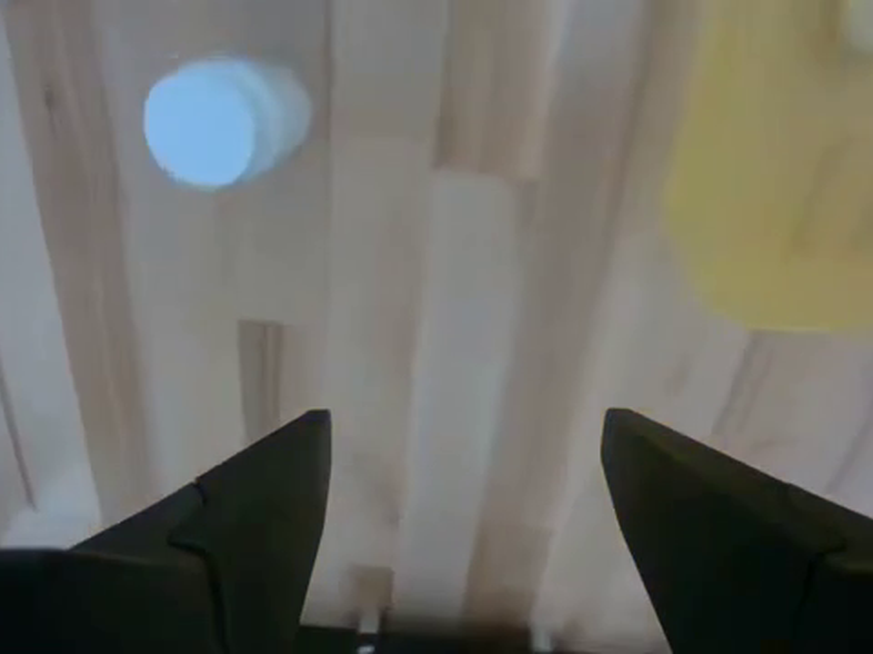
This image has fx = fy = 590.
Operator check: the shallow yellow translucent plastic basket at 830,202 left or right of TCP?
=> Right
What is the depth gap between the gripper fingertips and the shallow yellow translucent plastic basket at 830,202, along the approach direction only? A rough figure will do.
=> 6 in
